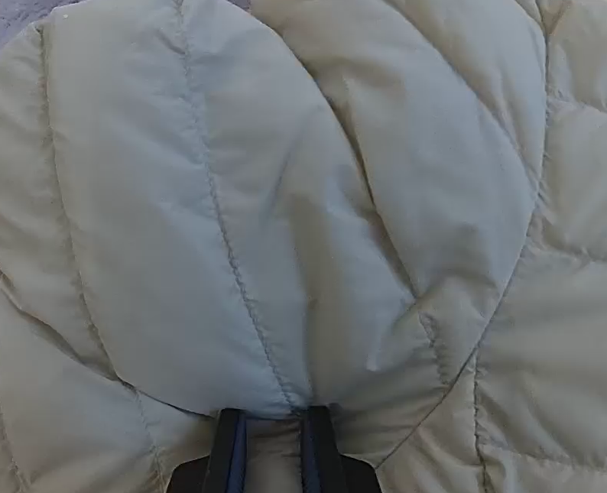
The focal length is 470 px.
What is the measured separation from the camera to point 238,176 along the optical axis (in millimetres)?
103

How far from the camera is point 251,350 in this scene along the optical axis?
3.86 inches

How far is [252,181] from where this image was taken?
102mm

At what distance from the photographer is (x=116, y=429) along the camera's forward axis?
0.312 ft

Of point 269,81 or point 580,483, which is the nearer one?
point 580,483

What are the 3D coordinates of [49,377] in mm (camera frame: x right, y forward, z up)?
(-62, 100, -31)

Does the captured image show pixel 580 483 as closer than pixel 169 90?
Yes

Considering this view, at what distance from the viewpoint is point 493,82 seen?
108 mm

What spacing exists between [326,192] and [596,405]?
3.03 inches

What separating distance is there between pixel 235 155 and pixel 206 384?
0.05 m

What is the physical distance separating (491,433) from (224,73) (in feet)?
0.34

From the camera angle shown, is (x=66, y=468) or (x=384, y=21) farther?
(x=384, y=21)

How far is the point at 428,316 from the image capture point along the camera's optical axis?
0.10 metres

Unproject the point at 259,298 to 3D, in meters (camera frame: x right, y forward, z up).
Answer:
(-0.009, 0.099, -0.011)

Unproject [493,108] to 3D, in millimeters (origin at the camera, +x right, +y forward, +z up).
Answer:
(47, 107, 35)

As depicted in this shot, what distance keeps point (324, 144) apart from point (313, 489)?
7.2cm

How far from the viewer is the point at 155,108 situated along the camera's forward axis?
0.10 meters

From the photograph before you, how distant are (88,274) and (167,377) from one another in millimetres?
30

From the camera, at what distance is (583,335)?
93 mm

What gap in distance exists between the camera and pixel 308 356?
0.10 metres
